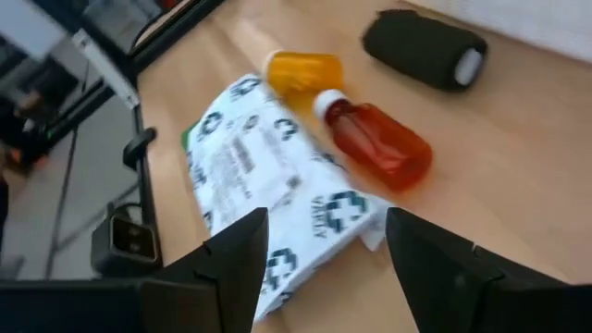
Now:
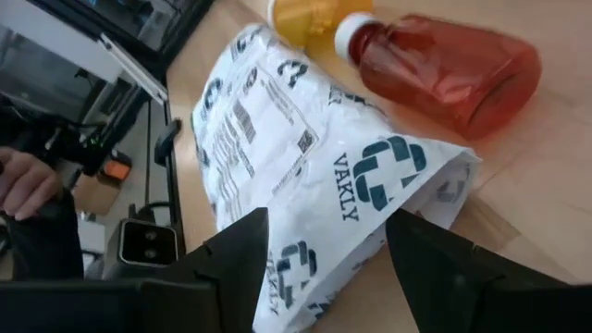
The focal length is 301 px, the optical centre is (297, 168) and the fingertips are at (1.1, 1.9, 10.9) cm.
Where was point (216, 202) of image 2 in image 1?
[212, 212]
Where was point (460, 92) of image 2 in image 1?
[392, 163]
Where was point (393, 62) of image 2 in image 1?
[355, 134]
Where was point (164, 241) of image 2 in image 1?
[143, 238]
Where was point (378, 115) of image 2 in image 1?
[342, 173]
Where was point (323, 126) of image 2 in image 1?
[306, 174]
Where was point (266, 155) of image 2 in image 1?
[262, 185]
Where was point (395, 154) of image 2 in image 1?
[350, 202]
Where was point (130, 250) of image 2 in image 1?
[118, 242]
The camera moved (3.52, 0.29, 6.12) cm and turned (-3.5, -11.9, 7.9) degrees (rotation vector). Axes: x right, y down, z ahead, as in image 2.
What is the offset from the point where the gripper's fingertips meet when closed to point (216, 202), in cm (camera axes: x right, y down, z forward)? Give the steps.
Match in image 1: (212, 212)
Lens distortion: small
Corrected for the turn = (212, 212) rotated by (3.5, 11.9, -7.9) degrees = (282, 199)
Shift in x = 282 − 216 = 66 px
Pixels from centre = 282 − 297 = -15 px
Depth = (focal length × move right − pixels from centre × move ahead) ÷ shift = (301 × 3.52 − (-15) × 6.12) ÷ 66 = (1059.52 − (-91.8)) ÷ 66 = 1151.32 ÷ 66 = 17.4 cm
Right of the camera = (x − centre x) × depth ÷ focal length = (216 − 297) × 17.4 ÷ 301 = -4.7 cm
Down from the camera = (y − centre y) × depth ÷ focal length = (202 − 168) × 17.4 ÷ 301 = 2.0 cm
Offset = (right, down, depth) − fingertips = (-4.7, 2.0, 17.4) − (1.1, 1.9, 10.9) = (-5.8, 0.1, 6.5) cm
If I closed now, would that point be between the fingertips? no
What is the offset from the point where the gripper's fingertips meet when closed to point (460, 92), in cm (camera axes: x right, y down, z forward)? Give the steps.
Match in image 1: (392, 163)
Lens distortion: small
Corrected for the turn = (392, 163) rotated by (3.5, 11.9, -7.9) degrees = (464, 124)
Shift in y = 124 − 92 = 32 px
Pixels from centre = 124 − 168 = -44 px
Depth = (focal length × move down − pixels from centre × move ahead) ÷ shift = (301 × 0.29 − (-44) × 6.12) ÷ 32 = (87.29 − (-269.28)) ÷ 32 = 356.57 ÷ 32 = 11.1 cm
Right of the camera = (x − centre x) × depth ÷ focal length = (460 − 297) × 11.1 ÷ 301 = 6.0 cm
Down from the camera = (y − centre y) × depth ÷ focal length = (92 − 168) × 11.1 ÷ 301 = -2.8 cm
Offset = (right, down, depth) − fingertips = (6.0, -2.8, 11.1) − (1.1, 1.9, 10.9) = (4.9, -4.7, 0.2) cm
If I closed now, would that point be between the fingertips? no
